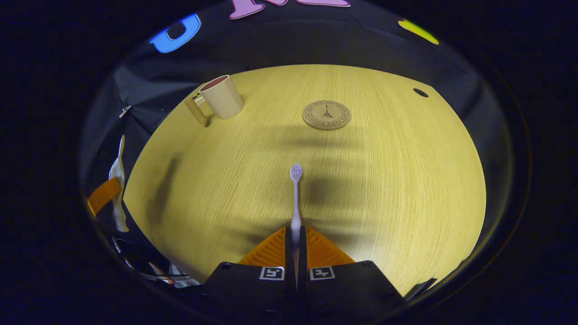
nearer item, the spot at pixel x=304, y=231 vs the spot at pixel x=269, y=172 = spot at pixel x=304, y=231
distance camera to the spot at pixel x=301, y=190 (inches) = 7.5
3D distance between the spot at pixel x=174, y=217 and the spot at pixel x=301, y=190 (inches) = 10.0
